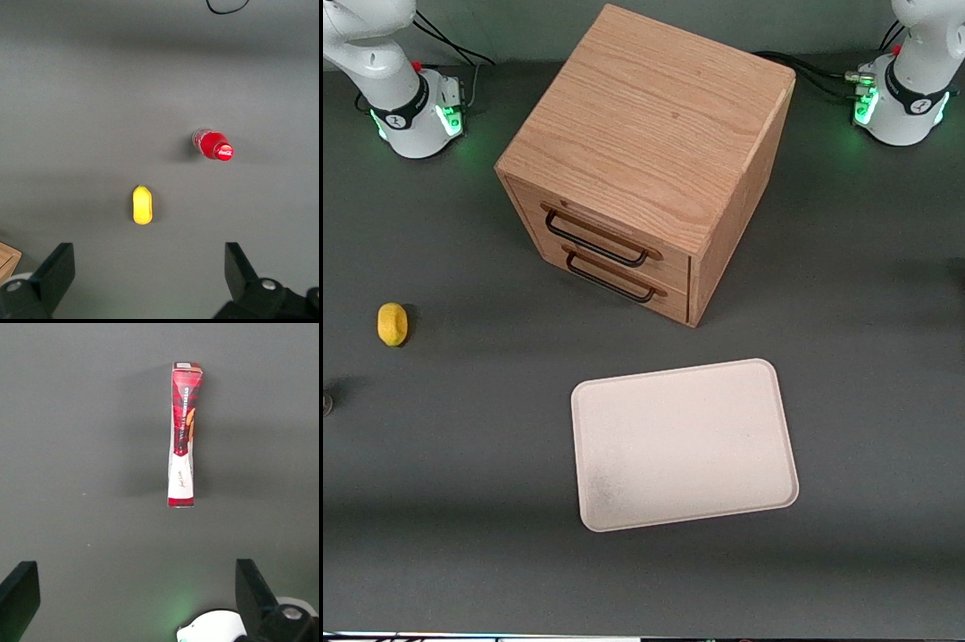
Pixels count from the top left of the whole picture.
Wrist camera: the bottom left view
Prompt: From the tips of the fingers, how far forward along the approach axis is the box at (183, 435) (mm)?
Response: about 323 mm

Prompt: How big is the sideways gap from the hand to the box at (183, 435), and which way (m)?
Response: 0.048 m to the right

